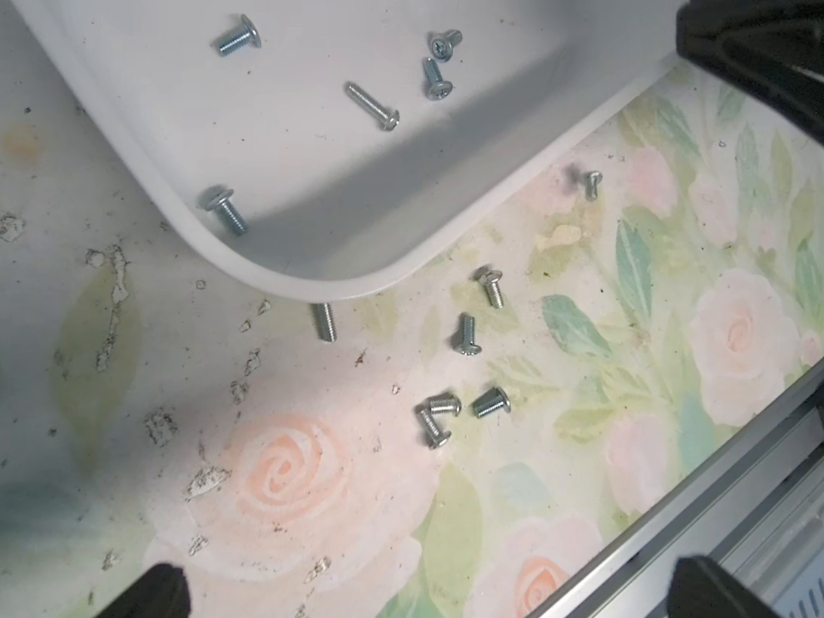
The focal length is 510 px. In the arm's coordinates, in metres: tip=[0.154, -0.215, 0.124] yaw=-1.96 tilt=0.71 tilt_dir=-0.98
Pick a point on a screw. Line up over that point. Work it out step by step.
Screw: pixel (389, 117)
Going straight down, the gripper lands at: (306, 440)
Error right in the picture ~ 0.030 m
Error up in the picture ~ 0.125 m
Picture right, in the arm's axes = (cos(yaw), sin(yaw)) = (cos(-1.96), sin(-1.96)) = (-0.379, -0.925)
Picture up, in the arm's axes = (-sin(yaw), cos(yaw)) = (0.925, -0.379)
Move = error right * picture right + error up * picture up = 0.030 * (-0.379, -0.925) + 0.125 * (0.925, -0.379) = (0.104, -0.075) m
Goal = tip + move = (0.154, -0.215) + (0.104, -0.075) = (0.258, -0.290) m
Distance to move = sqrt(0.104**2 + (-0.075)**2) = 0.128 m
Already lined up (within 0.02 m)? 0.128 >= 0.02, so no
